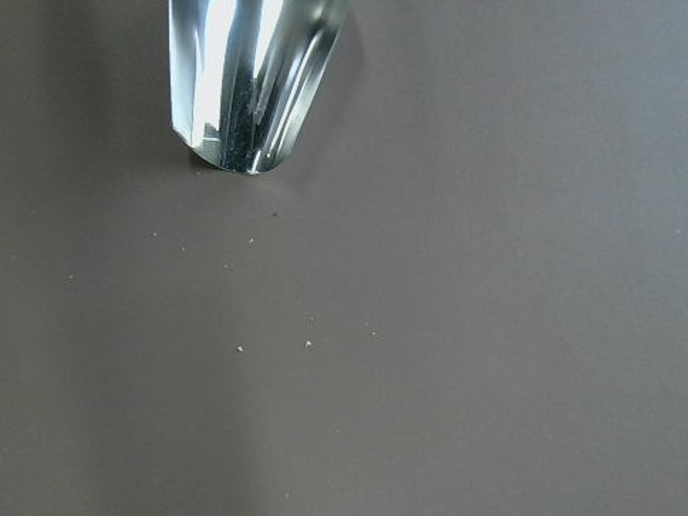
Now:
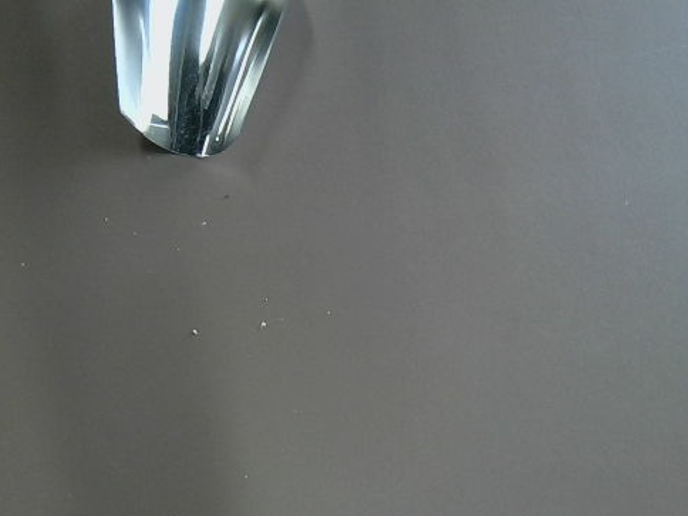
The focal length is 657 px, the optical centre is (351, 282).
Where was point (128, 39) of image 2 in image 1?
[183, 54]
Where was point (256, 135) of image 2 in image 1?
[306, 153]
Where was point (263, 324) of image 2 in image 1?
[308, 343]
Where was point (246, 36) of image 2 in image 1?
[300, 54]
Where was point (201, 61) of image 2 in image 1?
[253, 78]
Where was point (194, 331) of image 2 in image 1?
[238, 348]
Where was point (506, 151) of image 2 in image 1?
[557, 175]
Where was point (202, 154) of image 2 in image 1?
[252, 171]
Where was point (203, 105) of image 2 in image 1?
[256, 122]
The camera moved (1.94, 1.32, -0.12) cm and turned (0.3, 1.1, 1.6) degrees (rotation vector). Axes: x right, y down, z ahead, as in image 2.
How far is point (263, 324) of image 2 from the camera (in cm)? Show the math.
Match in image 1: (308, 343)
Lens distortion: small
Corrected for the turn = (308, 343) rotated by (-0.3, -1.1, -1.6) degrees = (297, 348)
Parallax in x = 297 − 263 = 34 px
Pixels from centre = 297 − 351 = -54 px
Depth = (focal length × move right − pixels from centre × move ahead) / parallax = (657 × 1.94 − (-54) × (-0.12)) / 34 = (1274.58 − 6.48) / 34 = 1268.1 / 34 = 37.3 cm
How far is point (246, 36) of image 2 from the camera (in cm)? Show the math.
Match in image 1: (300, 54)
Lens distortion: small
Corrected for the turn = (300, 54) rotated by (-0.3, -1.1, -1.6) degrees = (281, 59)
Parallax in x = 281 − 246 = 35 px
Pixels from centre = 281 − 351 = -70 px
Depth = (focal length × move right − pixels from centre × move ahead) / parallax = (657 × 1.94 − (-70) × (-0.12)) / 35 = (1274.58 − 8.4) / 35 = 1266.18 / 35 = 36.2 cm
